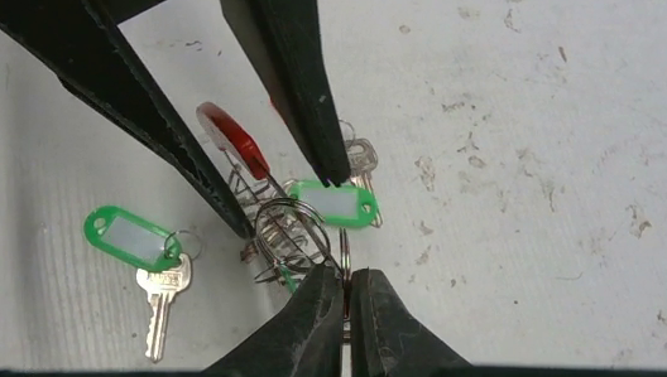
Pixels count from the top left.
Input: Judging by depth only, is the spot at pixel (x=431, y=260) nearer to the viewer than the spot at pixel (x=388, y=320)?
Output: No
Input: Judging by depth only, is the spot at pixel (x=70, y=151) nearer to the viewer than the spot at pixel (x=233, y=197)?
Output: No
Input: Judging by depth only, is the spot at pixel (x=473, y=39) nearer to the viewer than the spot at pixel (x=408, y=211)?
Output: No
Input: Guess how far the spot at pixel (x=138, y=245) is from the lens. (Unit: inches)
Output: 10.7 inches
Input: distance from the spot at pixel (x=233, y=197) to the spot at pixel (x=408, y=211)? (Unit: inches)
Output: 6.5 inches
